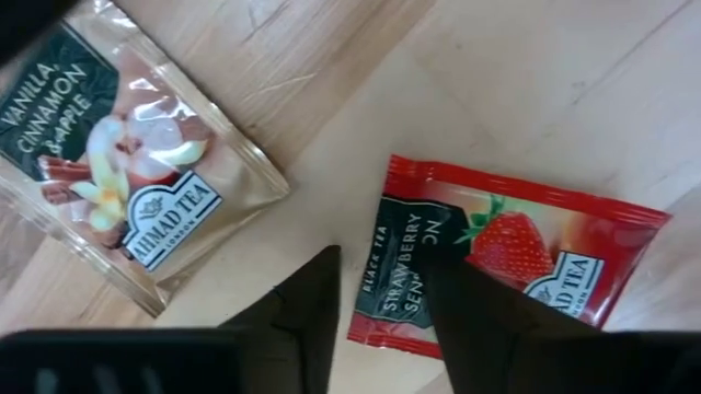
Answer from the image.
[request] In a mirrored, selfie-style preview of this shot, which way from the vanilla cinnamon sachet at pixel (135, 173) is the red strawberry sachet at pixel (555, 240): left or right?
[reply] left
[request] If the aim is to nudge the vanilla cinnamon sachet at pixel (135, 173) so it ends up nearer the red strawberry sachet at pixel (555, 240), should the gripper contact the vanilla cinnamon sachet at pixel (135, 173) on its right or left side from the camera's perspective?
[reply] left
[request] If this photo were flipped upside down, would the red strawberry sachet at pixel (555, 240) appear below the vanilla cinnamon sachet at pixel (135, 173)?
[reply] no
